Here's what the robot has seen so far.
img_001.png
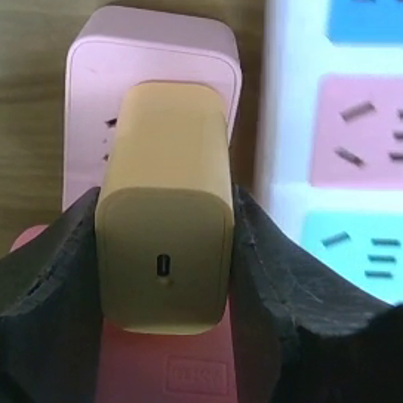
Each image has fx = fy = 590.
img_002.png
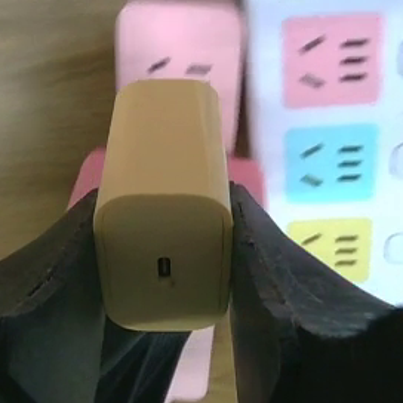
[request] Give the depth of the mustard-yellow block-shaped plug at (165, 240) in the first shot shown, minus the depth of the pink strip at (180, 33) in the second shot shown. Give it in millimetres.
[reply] -85
